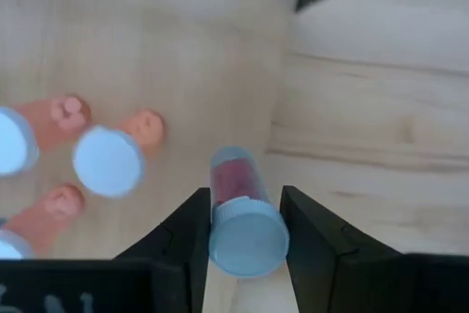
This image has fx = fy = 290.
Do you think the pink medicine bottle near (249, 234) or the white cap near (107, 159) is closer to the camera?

It looks like the pink medicine bottle is nearer.

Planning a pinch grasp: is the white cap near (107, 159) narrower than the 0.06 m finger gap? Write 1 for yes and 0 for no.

1

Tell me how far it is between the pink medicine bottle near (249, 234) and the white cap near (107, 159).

About 0.062 m, straight-line.

